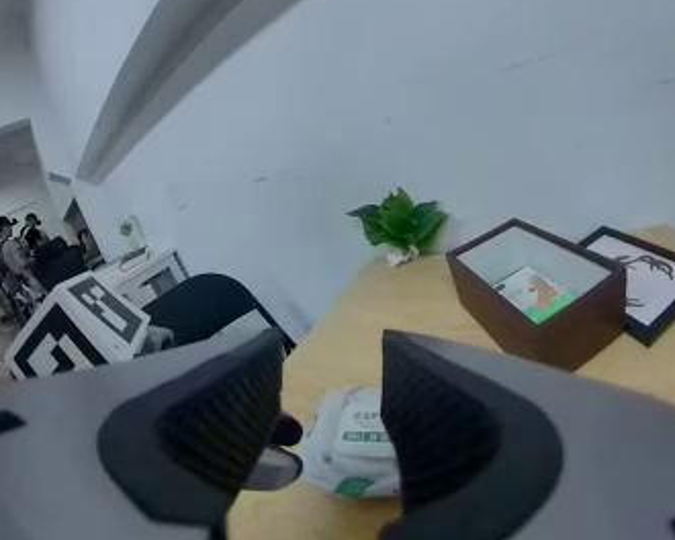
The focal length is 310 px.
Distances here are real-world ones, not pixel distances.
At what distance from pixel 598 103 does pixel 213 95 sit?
942mm

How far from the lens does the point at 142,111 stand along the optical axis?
1.11 m

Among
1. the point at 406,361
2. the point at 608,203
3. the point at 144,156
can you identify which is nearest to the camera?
the point at 406,361

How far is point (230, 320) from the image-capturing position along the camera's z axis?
1032 mm

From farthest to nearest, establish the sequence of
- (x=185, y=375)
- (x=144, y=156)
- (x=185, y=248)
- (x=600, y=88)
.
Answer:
(x=185, y=248), (x=144, y=156), (x=600, y=88), (x=185, y=375)

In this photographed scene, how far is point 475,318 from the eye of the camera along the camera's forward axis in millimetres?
450

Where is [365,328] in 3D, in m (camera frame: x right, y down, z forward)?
(0.048, 0.102, 0.555)

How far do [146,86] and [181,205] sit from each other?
550mm

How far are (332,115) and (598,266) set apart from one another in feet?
1.81

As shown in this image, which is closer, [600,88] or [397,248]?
[600,88]

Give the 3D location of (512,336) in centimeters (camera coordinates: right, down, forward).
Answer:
(19.9, 8.4, 34.2)

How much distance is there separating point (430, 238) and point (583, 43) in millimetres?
444

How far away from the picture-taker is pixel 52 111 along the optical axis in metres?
1.84

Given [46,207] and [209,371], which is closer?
[209,371]

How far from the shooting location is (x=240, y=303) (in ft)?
3.44

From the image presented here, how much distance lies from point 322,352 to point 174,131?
1008 mm

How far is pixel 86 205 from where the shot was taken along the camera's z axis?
234.1 cm

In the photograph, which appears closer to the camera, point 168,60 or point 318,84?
point 318,84

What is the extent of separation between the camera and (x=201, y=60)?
2.387 ft

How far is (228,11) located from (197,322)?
3.017ft

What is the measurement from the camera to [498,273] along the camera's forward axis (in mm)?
472

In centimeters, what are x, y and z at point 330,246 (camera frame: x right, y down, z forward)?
(-1.9, -6.3, 85.1)

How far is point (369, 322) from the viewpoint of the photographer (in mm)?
564
